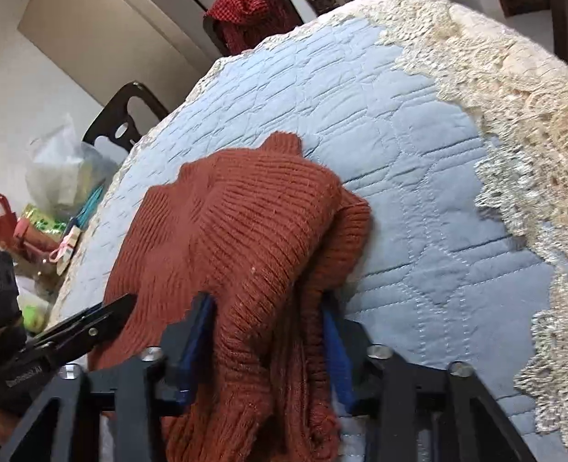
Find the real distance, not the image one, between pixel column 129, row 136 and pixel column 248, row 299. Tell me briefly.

Around 1019 mm, point to point.

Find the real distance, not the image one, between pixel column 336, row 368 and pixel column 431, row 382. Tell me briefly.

Around 32 mm, point to point.

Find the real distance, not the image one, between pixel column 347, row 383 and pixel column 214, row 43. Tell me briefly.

Around 1235 mm, point to point.

